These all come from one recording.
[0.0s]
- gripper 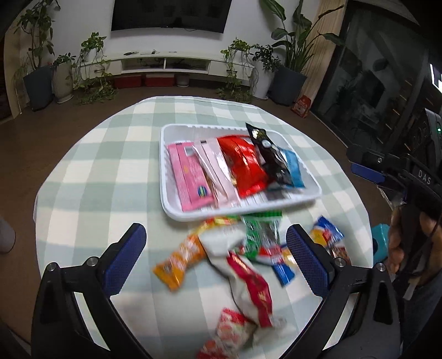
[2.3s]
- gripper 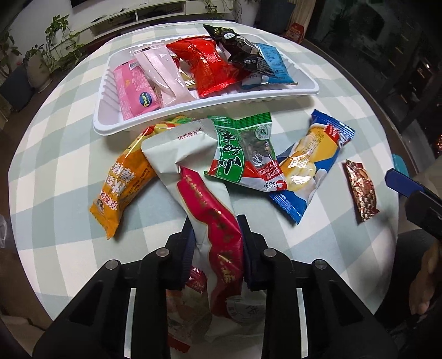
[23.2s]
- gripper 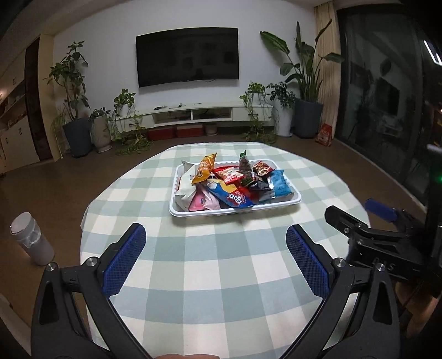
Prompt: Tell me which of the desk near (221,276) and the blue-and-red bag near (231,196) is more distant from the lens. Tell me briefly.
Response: The blue-and-red bag, I'd say.

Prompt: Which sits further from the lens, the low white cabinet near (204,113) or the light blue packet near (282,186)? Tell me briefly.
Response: Farther: the low white cabinet

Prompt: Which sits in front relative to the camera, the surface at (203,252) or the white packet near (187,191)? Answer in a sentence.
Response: The surface at (203,252) is nearer.

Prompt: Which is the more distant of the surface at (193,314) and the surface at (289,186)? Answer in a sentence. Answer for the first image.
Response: The farther one is the surface at (289,186).

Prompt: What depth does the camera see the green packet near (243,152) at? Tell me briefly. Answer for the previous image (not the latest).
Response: Approximately 12.5 cm.

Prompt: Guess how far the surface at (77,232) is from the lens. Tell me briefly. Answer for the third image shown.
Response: About 82.8 cm from the camera.

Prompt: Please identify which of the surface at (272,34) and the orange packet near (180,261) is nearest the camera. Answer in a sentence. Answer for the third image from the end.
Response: That would be the orange packet near (180,261).

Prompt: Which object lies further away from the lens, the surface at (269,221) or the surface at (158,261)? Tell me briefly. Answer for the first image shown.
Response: The surface at (269,221), I'd say.

